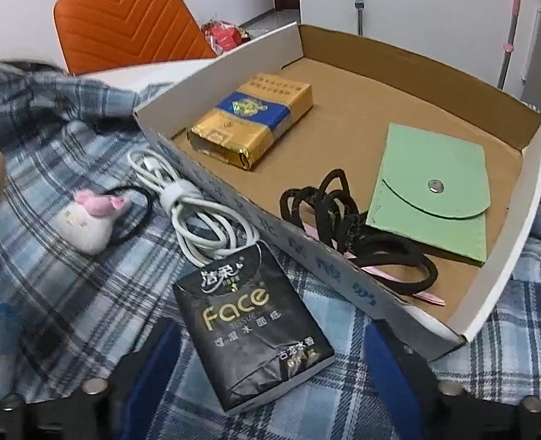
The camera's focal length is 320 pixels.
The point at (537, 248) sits 0.139 m from the camera.
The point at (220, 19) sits 2.615 m from the camera.
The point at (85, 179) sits 0.232 m from the camera.
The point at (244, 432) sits 0.109 m from the camera.
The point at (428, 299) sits 0.135 m from the camera.
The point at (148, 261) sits 0.169 m from the camera.
